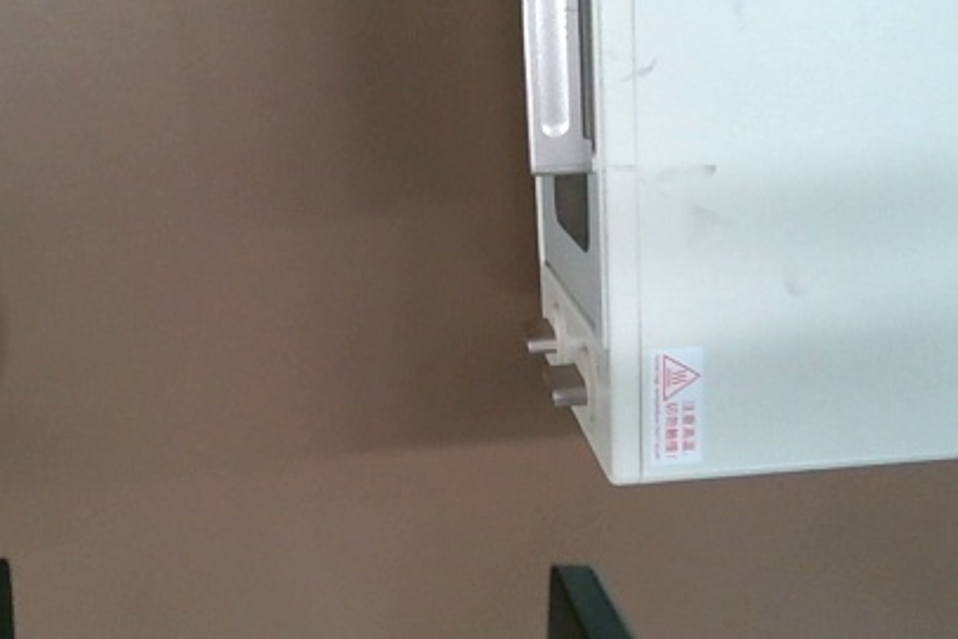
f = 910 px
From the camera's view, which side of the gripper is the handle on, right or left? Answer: right
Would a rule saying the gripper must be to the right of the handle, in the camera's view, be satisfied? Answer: no
